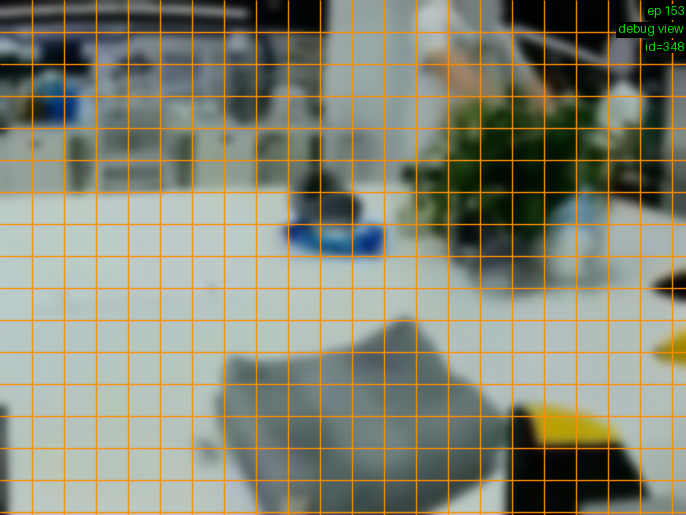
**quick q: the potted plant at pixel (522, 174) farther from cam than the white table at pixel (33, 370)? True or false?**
True.

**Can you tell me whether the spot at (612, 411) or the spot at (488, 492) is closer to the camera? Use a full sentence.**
Of the spot at (612, 411) and the spot at (488, 492), the lower depth value goes to the spot at (488, 492).

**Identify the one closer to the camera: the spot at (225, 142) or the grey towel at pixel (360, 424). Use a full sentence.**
Between the spot at (225, 142) and the grey towel at pixel (360, 424), the one closer to the camera is the grey towel at pixel (360, 424).

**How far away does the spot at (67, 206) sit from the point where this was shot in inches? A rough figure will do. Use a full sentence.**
The range from the camera to the spot at (67, 206) is 34 inches.

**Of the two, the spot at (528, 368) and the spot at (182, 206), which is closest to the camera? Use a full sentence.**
Between the spot at (182, 206) and the spot at (528, 368), the nearer to the camera turns out to be the spot at (528, 368).

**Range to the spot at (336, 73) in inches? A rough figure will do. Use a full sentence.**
Measured from the camera, the spot at (336, 73) is 151 inches away.

